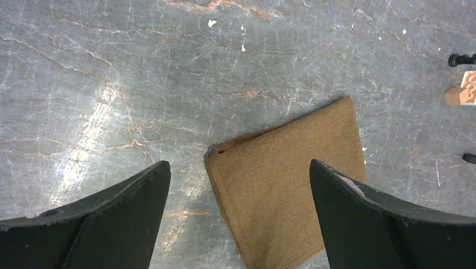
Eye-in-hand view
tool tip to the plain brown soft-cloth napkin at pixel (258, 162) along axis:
0.10 meters
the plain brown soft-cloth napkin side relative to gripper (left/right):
right
